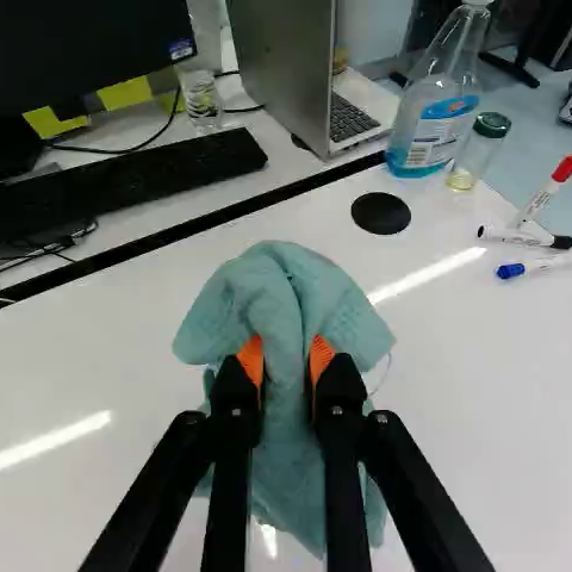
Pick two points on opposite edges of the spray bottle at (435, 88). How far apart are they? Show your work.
Real size ≈ 10.2 cm
Endpoints: (409, 80), (478, 102)
Size in the image = √((478 − 409)² + (102 − 80)²) = 72 px
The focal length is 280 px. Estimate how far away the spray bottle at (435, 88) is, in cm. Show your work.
Depth = focal length × real size ÷ size in the image = 280 × 10.2 ÷ 72 = 39.7 cm
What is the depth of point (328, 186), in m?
0.473
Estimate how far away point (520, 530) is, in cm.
24.4
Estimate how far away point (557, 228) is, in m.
1.414
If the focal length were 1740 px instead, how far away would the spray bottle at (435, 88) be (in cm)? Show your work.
Depth = focal length × real size ÷ size in the image = 1740 × 10.2 ÷ 72 = 246.5 cm
